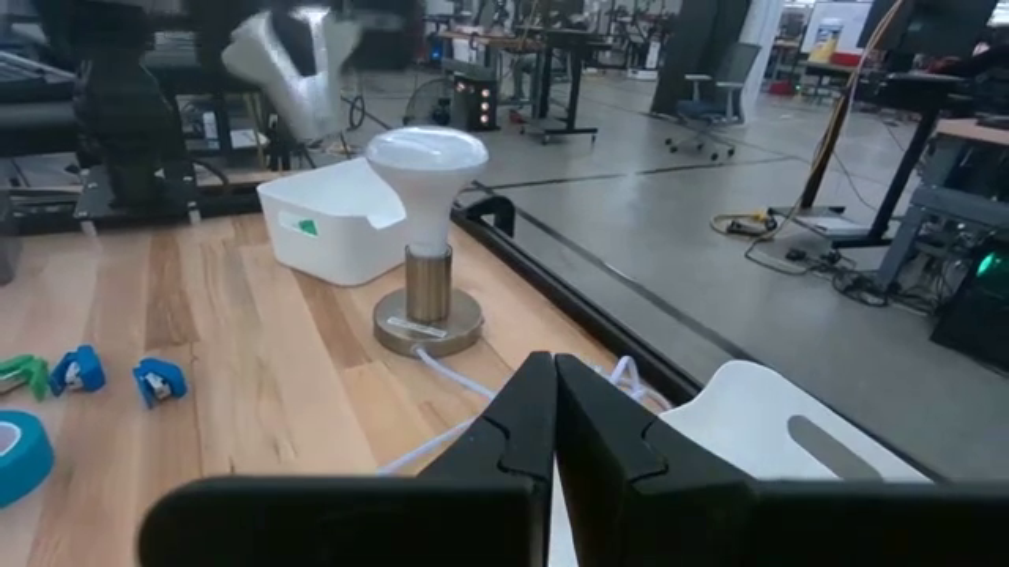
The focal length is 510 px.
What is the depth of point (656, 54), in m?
5.339
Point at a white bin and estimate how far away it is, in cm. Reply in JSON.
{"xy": [331, 197], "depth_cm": 60.8}
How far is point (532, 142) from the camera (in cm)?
469.3
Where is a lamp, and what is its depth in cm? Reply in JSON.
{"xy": [426, 158], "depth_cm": 37.1}
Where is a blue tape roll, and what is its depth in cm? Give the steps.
Pixel: (26, 448)
Edges: (27, 413), (27, 493)
Size in the image = 493 - 413 = 80 px
Real size ≈ 4.8 cm
Distance from the camera = focal length * real size / size in the image = 510 * 4.8 / 80 = 30.6 cm
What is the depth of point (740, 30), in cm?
475.6
